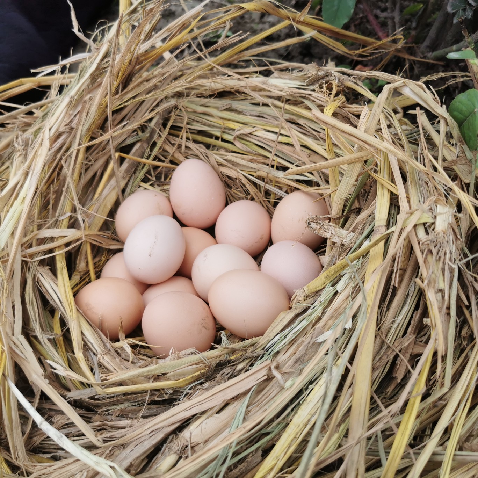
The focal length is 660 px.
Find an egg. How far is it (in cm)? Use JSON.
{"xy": [247, 301], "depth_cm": 43.7}
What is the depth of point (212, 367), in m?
0.411
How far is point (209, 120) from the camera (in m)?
0.539
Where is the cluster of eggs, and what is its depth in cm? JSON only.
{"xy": [201, 262], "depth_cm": 48.5}
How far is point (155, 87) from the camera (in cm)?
54.4
